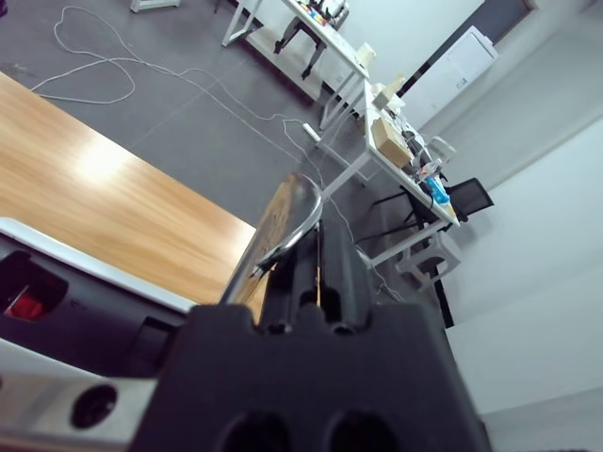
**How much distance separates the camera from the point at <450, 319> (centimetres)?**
~255.8 cm

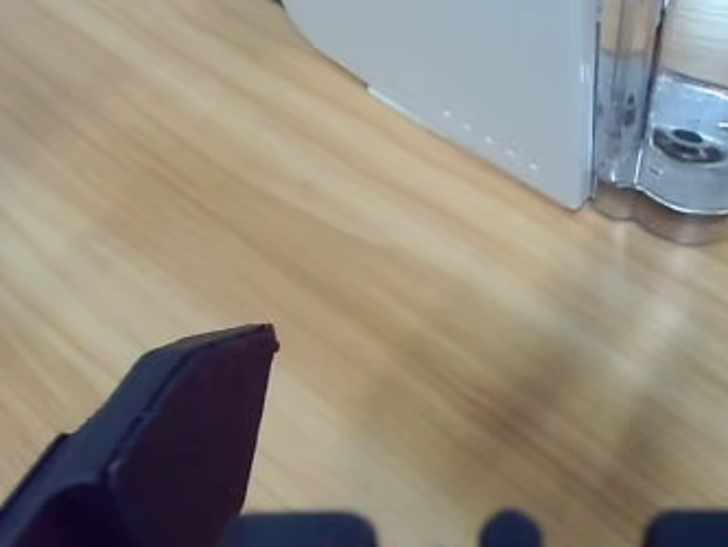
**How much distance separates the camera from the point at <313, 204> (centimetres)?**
~31.8 cm

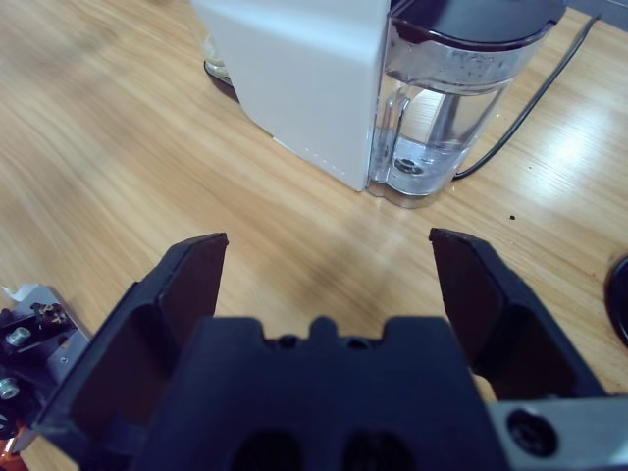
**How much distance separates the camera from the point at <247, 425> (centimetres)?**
~4.2 cm

